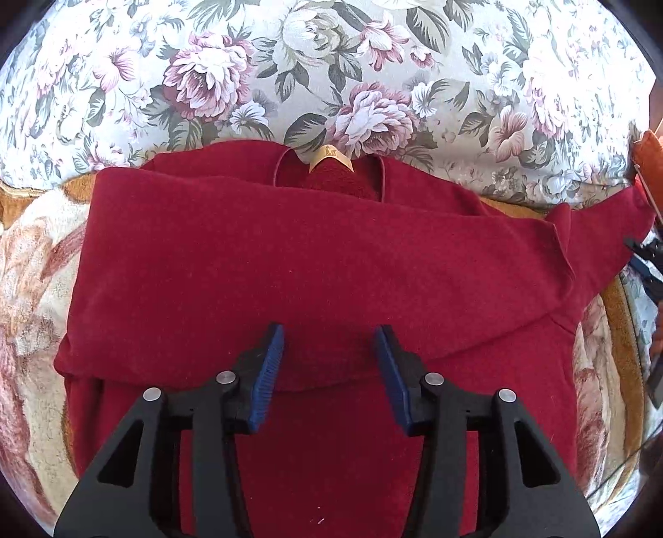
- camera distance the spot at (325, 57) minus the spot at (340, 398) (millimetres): 45
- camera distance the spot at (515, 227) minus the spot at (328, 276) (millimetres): 41
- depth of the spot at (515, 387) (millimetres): 117
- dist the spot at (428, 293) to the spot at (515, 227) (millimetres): 117
